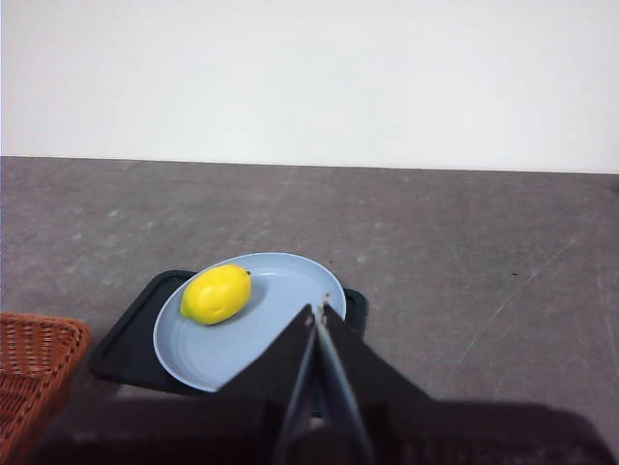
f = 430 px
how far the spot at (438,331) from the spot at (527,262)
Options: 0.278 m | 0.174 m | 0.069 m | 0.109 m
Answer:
0.174 m
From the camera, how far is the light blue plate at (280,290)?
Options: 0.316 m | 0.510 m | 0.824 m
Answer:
0.510 m
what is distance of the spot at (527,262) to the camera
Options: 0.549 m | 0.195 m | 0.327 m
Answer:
0.549 m
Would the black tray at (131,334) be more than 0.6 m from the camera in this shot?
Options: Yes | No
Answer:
No
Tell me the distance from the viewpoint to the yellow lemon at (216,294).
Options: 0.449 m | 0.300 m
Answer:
0.449 m
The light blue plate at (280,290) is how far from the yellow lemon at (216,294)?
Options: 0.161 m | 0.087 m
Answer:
0.087 m
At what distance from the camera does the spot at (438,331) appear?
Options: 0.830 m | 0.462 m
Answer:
0.462 m
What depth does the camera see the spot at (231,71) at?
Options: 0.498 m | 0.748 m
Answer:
0.748 m
